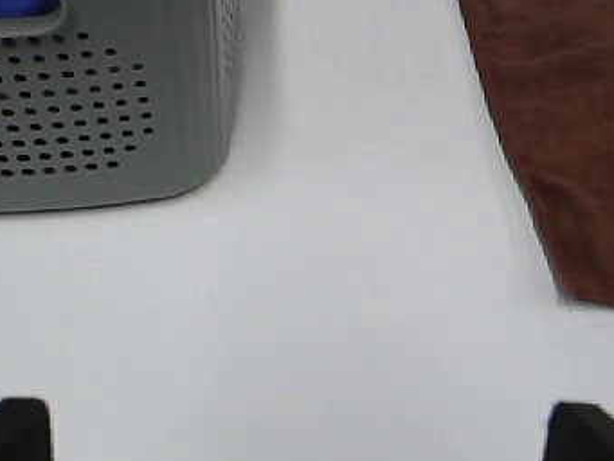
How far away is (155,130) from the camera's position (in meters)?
0.434

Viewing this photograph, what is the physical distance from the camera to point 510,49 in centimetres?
56.8

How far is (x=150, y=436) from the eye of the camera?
392mm

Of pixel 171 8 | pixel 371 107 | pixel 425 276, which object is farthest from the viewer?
pixel 371 107

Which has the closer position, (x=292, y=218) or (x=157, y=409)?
(x=157, y=409)

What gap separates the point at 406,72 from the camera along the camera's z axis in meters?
0.554

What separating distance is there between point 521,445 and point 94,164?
0.243m

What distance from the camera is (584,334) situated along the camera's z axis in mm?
430

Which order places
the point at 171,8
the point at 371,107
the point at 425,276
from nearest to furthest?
the point at 171,8, the point at 425,276, the point at 371,107

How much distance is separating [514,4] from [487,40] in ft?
0.149

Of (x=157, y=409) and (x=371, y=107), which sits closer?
(x=157, y=409)

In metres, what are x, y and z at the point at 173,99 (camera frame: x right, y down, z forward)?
(-0.064, -0.062, 0.423)

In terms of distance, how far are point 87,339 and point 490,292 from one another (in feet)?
0.653

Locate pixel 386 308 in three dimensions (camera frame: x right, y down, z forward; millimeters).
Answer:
(39, 39, 438)

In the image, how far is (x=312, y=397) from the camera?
0.406m

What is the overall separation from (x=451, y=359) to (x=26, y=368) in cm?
19.9

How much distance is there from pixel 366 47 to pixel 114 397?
11.13 inches

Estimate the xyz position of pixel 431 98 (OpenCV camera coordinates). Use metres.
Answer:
(0.075, -0.080, 0.538)

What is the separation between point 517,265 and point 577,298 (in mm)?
33

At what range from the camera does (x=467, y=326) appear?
1.419 feet

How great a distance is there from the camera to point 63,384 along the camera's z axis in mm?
409

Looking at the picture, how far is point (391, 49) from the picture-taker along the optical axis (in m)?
0.568
